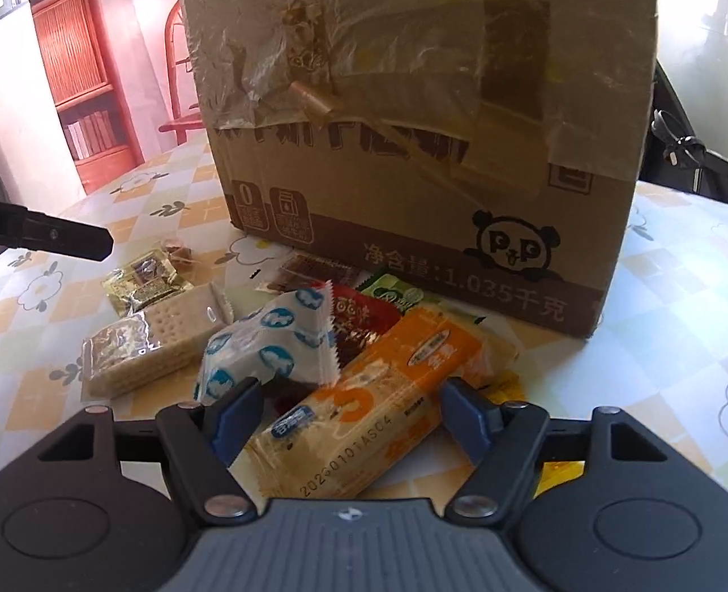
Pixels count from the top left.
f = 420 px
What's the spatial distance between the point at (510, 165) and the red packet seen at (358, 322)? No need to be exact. 11 cm
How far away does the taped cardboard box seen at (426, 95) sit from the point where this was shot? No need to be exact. 18 cm
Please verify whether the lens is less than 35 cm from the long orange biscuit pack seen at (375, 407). yep
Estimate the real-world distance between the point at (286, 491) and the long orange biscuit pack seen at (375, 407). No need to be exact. 5 cm
